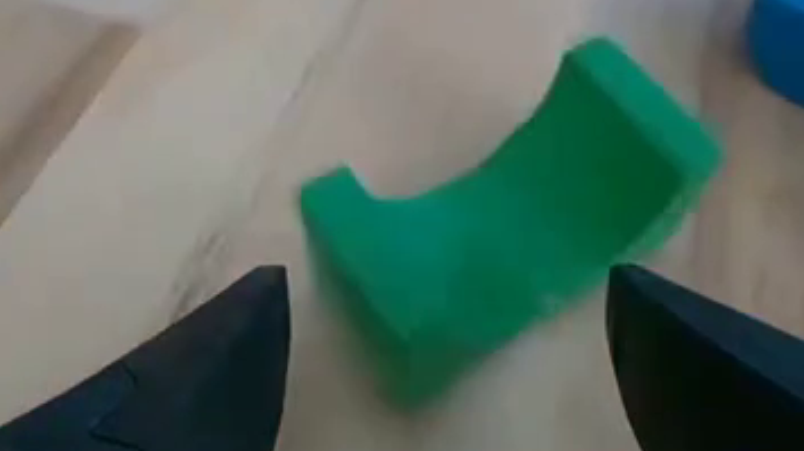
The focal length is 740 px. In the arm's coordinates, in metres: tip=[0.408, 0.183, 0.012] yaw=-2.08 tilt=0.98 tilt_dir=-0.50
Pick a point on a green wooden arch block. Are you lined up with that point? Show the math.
Green wooden arch block: pixel (467, 259)
Spot straight below the gripper: (455, 310)
Gap right in the picture ≈ 0.003 m
Gap up in the picture ≈ 0.010 m
Picture right, in the arm's axes = (cos(yaw), sin(yaw)) = (cos(-2.08), sin(-2.08)) = (-0.487, -0.873)
Picture up, in the arm's axes = (-sin(yaw), cos(yaw)) = (0.873, -0.487)
Move = gap right × picture right + gap up × picture up = 0.003 × (-0.487, -0.873) + 0.010 × (0.873, -0.487) = (0.007, -0.007) m
Goal = tip + move = (0.408, 0.183) + (0.007, -0.007) = (0.415, 0.176) m
Length of the move = √(0.007² + (-0.007)²) = 0.010 m
Lined up (within 0.02 m)? 0.010 < 0.02, so yes
